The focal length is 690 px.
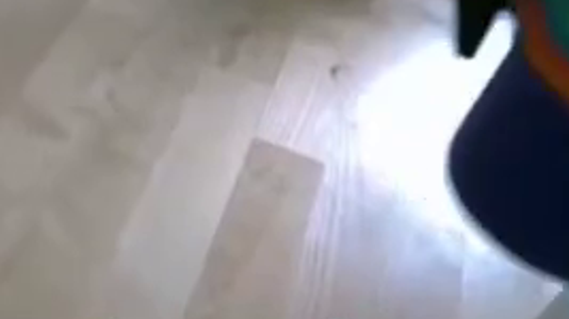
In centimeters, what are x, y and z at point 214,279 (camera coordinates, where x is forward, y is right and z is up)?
(35.3, -3.7, -6.2)

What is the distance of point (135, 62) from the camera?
1.468 ft

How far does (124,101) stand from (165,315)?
150mm

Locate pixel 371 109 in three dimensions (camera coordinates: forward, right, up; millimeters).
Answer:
(488, 55, 32)

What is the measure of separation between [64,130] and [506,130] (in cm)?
25.1

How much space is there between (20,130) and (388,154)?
230 mm

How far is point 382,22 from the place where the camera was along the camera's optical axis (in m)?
0.564

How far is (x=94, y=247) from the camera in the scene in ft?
1.123

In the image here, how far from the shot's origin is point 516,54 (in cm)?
23.2

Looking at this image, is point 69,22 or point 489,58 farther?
point 489,58

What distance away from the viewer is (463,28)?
28.9 cm

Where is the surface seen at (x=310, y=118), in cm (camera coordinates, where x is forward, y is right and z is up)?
(46.3, 1.4, 2.6)

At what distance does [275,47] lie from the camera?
1.648 feet

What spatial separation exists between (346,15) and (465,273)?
0.757 ft

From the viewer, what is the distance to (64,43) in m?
0.439

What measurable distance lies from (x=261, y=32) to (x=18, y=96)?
186 mm

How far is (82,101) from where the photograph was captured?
16.10 inches

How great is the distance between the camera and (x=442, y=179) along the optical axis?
18.19 inches

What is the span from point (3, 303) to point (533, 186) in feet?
0.749
